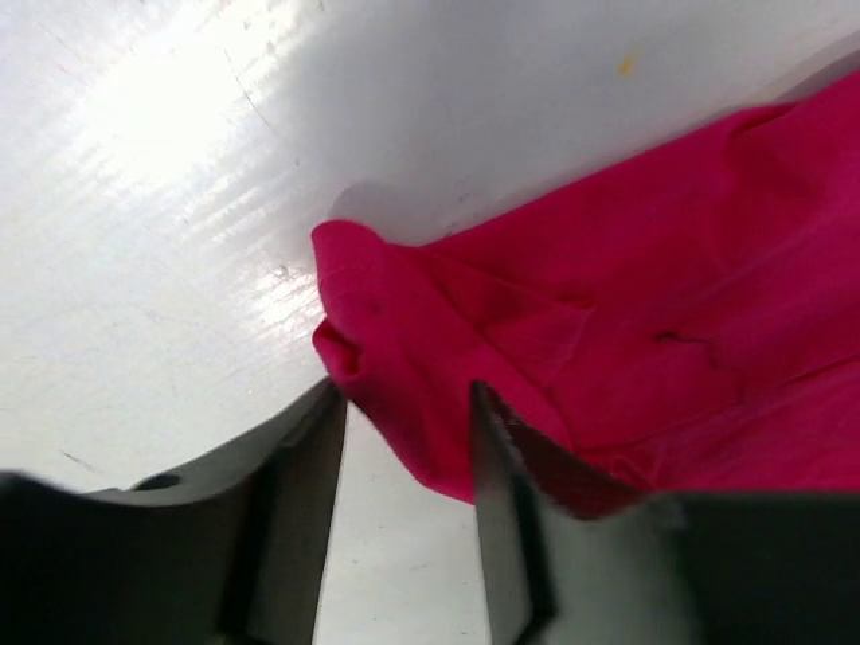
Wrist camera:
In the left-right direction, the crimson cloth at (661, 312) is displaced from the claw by 8.1 centimetres to the right.
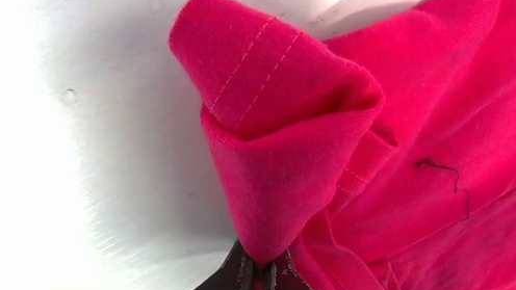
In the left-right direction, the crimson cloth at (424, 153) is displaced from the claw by 6.1 centimetres to the right.
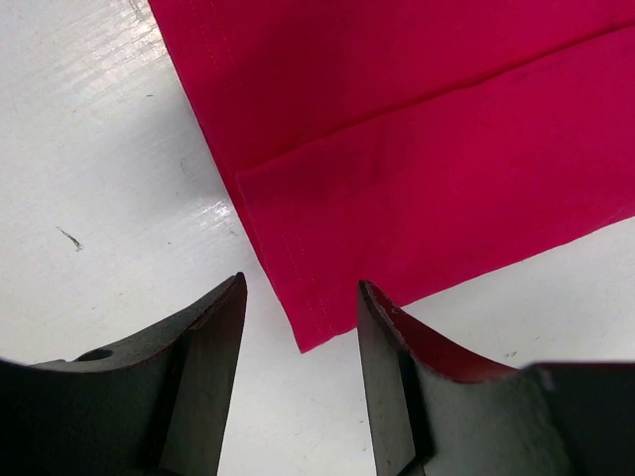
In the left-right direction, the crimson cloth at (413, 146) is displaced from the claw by 5.0 centimetres to the right.
